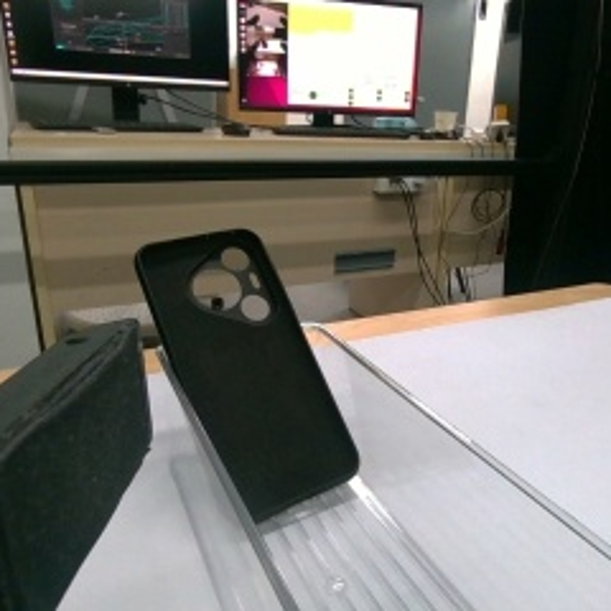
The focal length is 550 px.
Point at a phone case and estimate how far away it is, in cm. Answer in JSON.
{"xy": [235, 347], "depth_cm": 31.2}
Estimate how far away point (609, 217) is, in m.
1.587
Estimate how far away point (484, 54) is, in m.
4.029
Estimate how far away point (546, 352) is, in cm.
49.9
